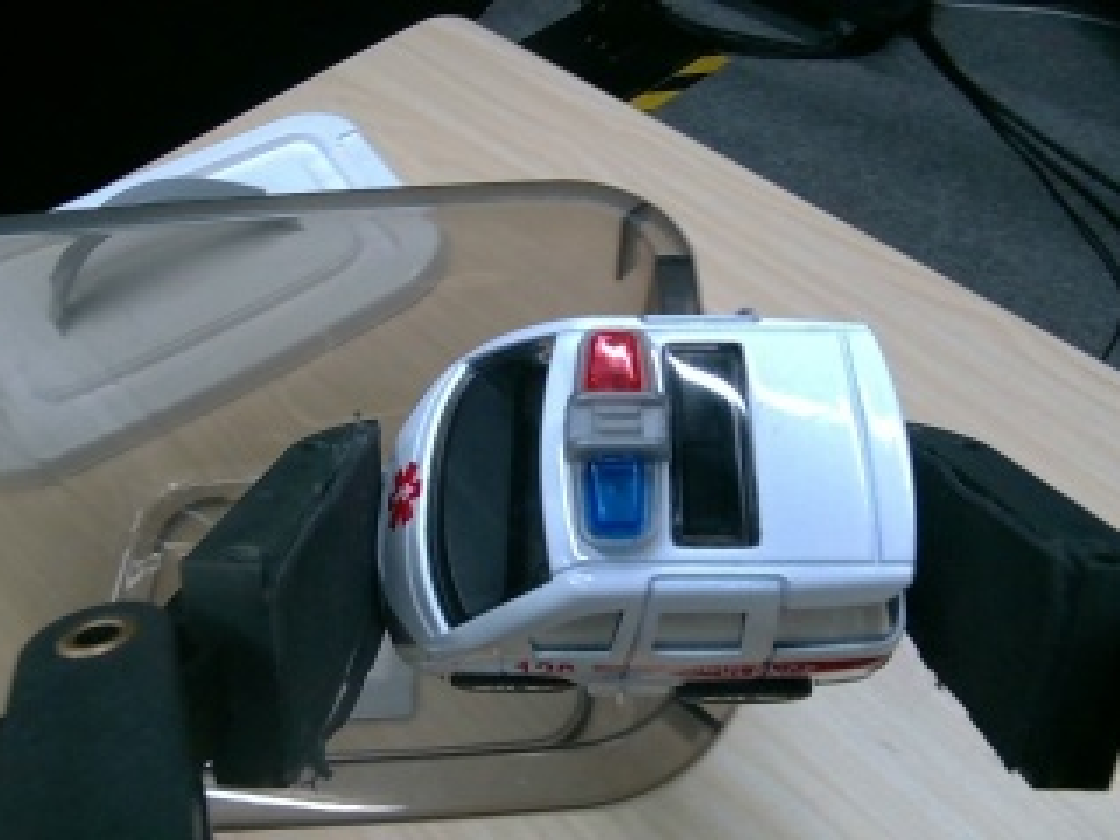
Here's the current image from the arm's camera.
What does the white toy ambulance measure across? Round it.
approx. 6 cm
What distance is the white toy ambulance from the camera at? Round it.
approx. 8 cm
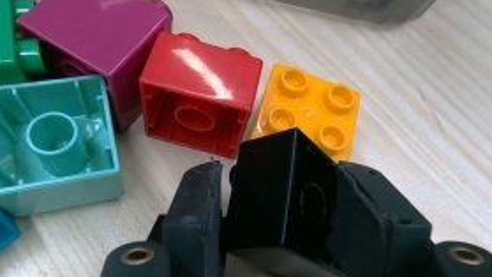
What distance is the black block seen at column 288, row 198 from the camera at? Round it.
approx. 8 cm
